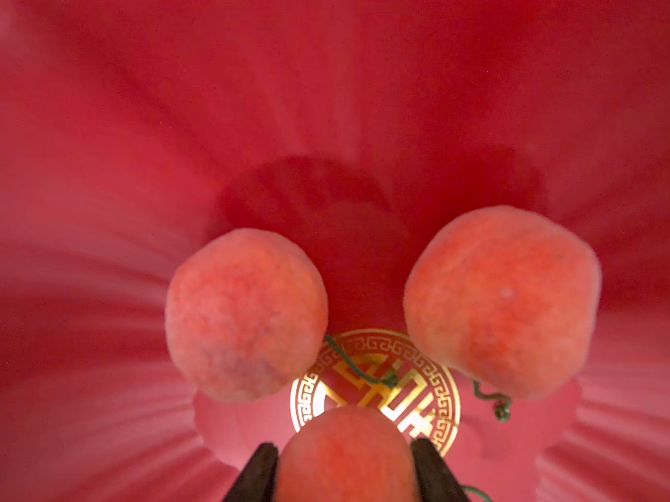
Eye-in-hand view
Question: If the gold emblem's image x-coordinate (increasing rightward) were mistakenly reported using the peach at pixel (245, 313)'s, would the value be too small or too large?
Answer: too small

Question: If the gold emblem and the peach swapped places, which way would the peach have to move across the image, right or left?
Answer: right

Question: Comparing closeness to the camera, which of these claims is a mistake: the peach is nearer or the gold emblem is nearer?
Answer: the gold emblem is nearer

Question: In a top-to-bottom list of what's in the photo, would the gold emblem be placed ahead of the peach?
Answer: no

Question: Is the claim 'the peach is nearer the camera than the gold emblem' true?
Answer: yes

